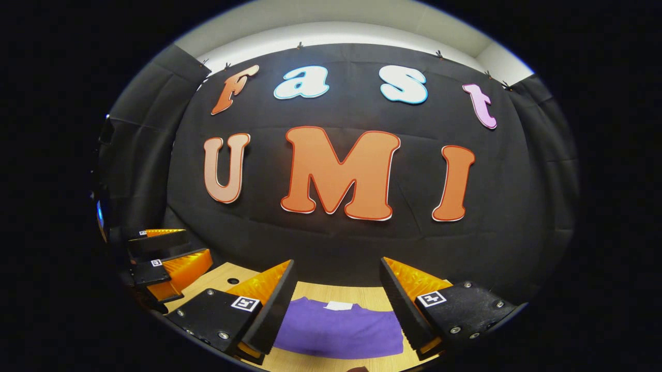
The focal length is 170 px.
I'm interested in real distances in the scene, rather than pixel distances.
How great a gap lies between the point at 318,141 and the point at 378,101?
25.0 cm

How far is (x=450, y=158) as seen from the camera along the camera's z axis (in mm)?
438

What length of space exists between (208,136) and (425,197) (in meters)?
0.882

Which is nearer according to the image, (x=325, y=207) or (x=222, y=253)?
(x=325, y=207)

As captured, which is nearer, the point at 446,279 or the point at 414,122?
the point at 414,122

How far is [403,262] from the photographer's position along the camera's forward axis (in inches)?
21.25

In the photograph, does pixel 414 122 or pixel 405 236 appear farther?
pixel 405 236

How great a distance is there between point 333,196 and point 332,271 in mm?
340

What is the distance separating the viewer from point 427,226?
495 mm

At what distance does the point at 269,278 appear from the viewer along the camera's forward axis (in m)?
0.105

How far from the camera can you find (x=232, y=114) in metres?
0.509

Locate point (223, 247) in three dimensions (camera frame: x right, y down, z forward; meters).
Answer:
(-0.488, 0.285, 0.594)

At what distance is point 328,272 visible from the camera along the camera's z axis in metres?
0.576

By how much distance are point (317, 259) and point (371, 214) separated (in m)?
0.275

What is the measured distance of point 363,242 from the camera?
20.66 inches

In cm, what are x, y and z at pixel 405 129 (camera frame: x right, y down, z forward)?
(22.8, -21.7, 44.5)

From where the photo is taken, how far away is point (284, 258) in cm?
57.4

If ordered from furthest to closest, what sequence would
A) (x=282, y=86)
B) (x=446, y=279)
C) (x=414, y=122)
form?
(x=446, y=279) → (x=282, y=86) → (x=414, y=122)

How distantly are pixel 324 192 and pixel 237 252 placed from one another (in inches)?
19.64

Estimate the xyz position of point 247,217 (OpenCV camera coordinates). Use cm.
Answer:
(-30.8, 10.4, 54.6)

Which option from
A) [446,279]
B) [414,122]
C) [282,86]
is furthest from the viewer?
[446,279]

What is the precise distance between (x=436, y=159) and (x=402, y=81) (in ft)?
1.101

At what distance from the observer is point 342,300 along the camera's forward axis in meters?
0.503
